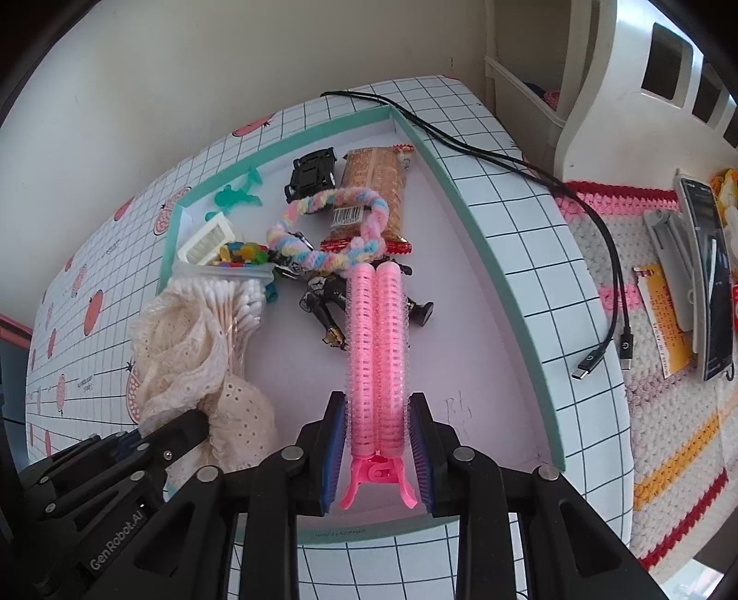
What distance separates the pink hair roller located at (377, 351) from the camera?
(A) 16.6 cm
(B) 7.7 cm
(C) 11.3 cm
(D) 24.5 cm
C
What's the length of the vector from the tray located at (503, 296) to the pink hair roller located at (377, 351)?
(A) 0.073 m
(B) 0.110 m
A
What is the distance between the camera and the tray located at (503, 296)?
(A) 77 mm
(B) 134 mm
B
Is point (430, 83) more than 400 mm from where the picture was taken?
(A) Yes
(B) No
B
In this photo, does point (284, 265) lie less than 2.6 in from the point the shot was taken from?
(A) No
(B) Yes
A
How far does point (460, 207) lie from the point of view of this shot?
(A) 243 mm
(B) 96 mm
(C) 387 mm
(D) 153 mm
D
